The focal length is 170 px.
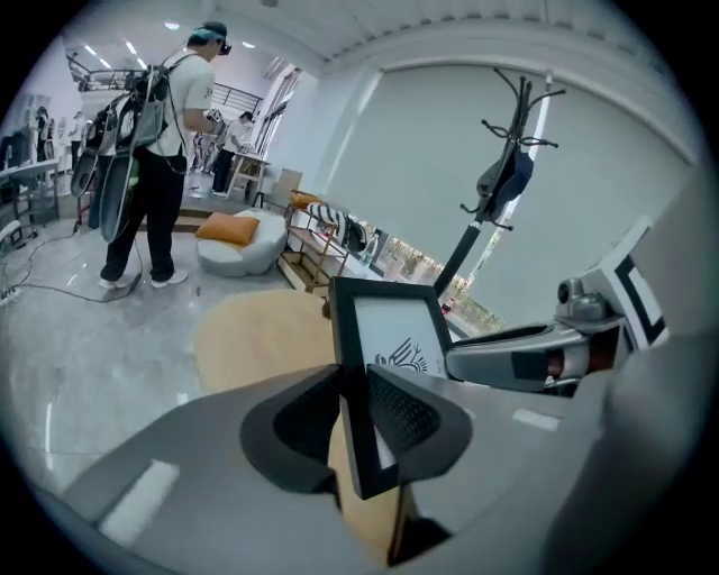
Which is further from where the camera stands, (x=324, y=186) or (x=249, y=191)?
(x=249, y=191)

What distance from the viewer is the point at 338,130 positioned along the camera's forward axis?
1.464 m

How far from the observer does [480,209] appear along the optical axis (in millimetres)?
500

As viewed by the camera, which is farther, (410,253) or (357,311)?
(410,253)

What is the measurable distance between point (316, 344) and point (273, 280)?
1197 mm

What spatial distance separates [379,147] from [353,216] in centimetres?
71.0

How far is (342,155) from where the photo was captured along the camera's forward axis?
163.6 centimetres

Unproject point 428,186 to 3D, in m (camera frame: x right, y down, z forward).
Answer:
(0.526, -0.712, 1.078)

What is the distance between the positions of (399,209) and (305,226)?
1.082m

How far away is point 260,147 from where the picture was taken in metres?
3.865

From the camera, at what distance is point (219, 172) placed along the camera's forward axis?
6.808 feet

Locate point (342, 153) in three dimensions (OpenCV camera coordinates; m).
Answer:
(-0.164, -1.492, 1.632)

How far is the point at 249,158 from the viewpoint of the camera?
76.90 inches

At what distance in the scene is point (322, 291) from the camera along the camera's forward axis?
56.60 inches

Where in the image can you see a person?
(156, 147)

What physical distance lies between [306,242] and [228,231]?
2.498 feet

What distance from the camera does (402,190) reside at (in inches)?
47.96

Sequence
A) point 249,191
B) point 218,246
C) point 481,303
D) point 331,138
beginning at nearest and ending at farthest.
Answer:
1. point 481,303
2. point 218,246
3. point 331,138
4. point 249,191
